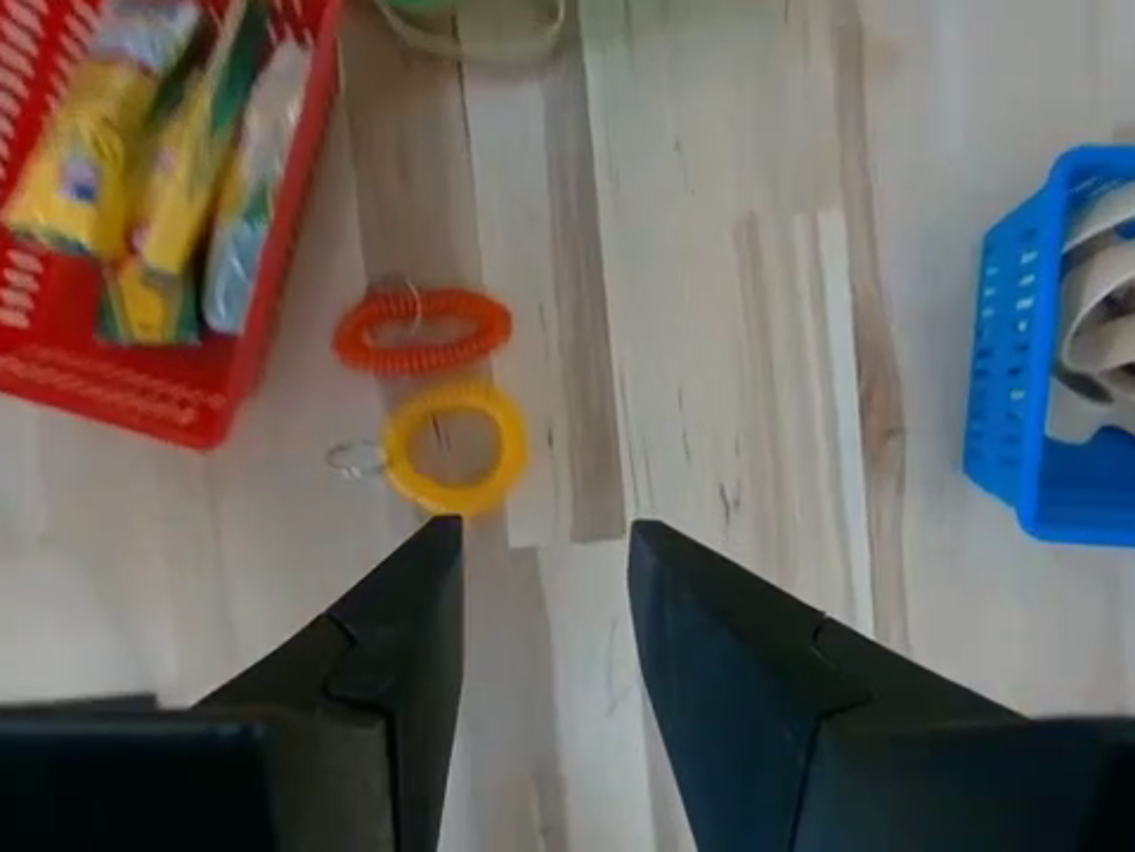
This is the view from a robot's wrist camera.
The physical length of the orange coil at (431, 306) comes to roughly 6.4 cm.
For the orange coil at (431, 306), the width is 2.8 cm.
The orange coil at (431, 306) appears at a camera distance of 27.5 cm.
